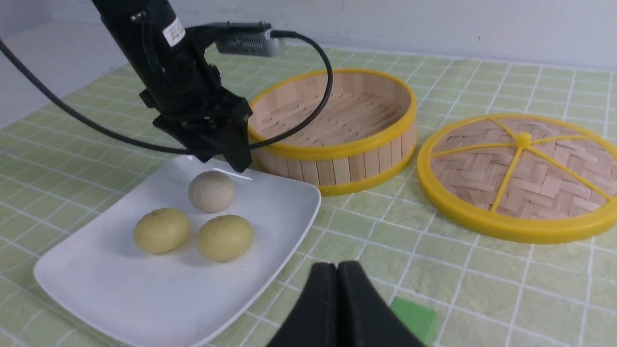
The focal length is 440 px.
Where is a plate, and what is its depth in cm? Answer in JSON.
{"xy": [120, 299], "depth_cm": 42.1}
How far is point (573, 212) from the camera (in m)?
0.423
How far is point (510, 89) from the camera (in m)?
0.664
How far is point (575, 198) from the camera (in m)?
0.433
